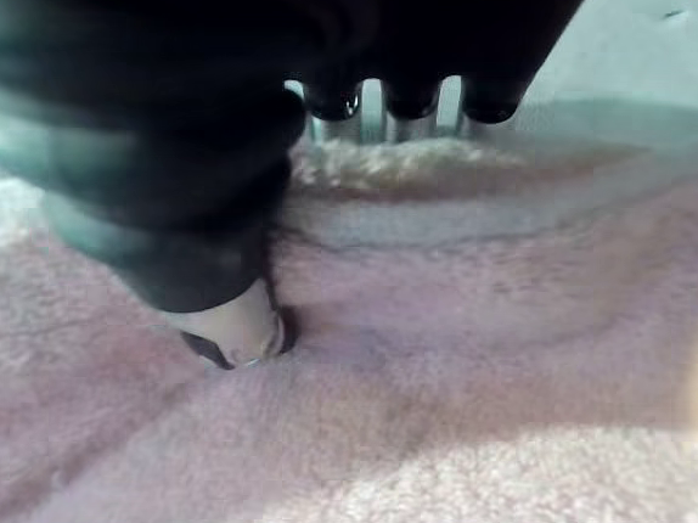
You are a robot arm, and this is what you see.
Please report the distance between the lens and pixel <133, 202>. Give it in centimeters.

Close to 5.7 centimeters.

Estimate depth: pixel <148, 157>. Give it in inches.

Roughly 2.1 inches.

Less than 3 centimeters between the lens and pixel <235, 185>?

No.

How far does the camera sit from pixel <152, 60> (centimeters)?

Looks like 4.3 centimeters.

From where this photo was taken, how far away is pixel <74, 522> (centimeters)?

The depth is 8.5 centimeters.

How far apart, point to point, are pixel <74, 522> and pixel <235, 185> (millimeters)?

Best guess: 92 millimeters.

